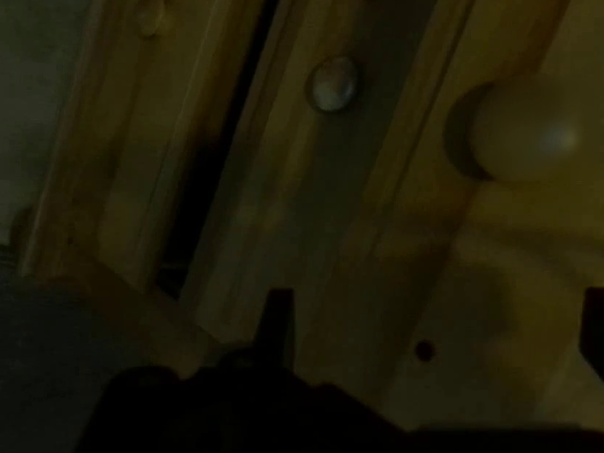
[request] Can you tell how far the large blurred knob near column 526, row 134 is from the camera? A rough figure will do. Write numbers in words.
[reply] two hundred six millimetres
[request] Tell me the distance from the camera to the spot at column 110, row 7. A rough figure will do. Write numbers in words.
[reply] six hundred forty-four millimetres
[request] Who's farther from the camera here, the spot at column 292, row 131 or the spot at column 90, row 142?
[reply] the spot at column 90, row 142
[request] the depth at the spot at column 355, row 86? A rough figure will do. Write numbers in words.
[reply] four hundred thirty-three millimetres
[request] Does the spot at column 283, row 176 appear deeper in the image than the spot at column 77, row 147? Answer yes or no.
[reply] no
